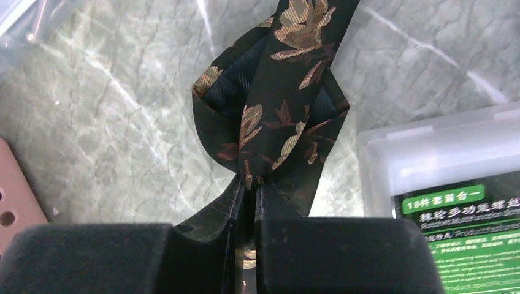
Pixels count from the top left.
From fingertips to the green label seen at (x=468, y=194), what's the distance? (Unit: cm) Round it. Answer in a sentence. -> From the fingertips, the distance to the green label seen at (x=468, y=194) comes to 10 centimetres.
